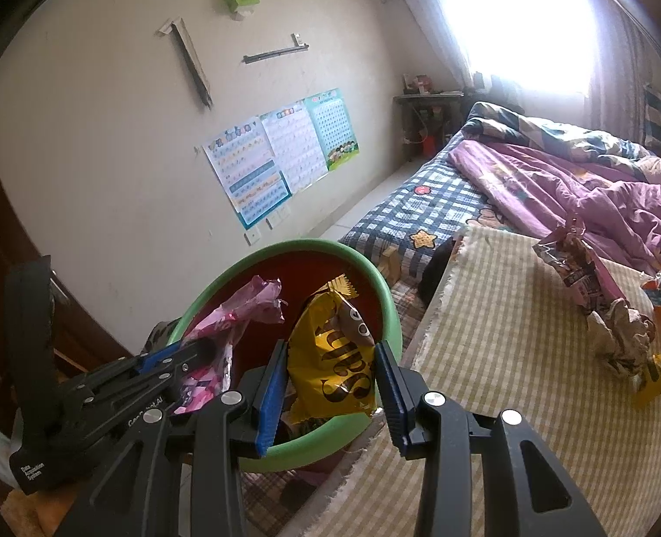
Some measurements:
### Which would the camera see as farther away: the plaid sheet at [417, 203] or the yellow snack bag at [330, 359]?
The plaid sheet.

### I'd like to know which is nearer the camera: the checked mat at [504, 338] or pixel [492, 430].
Pixel [492, 430].

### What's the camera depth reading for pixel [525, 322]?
20.6cm.

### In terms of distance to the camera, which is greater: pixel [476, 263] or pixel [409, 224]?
Pixel [409, 224].

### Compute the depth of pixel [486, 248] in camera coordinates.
29.4cm.

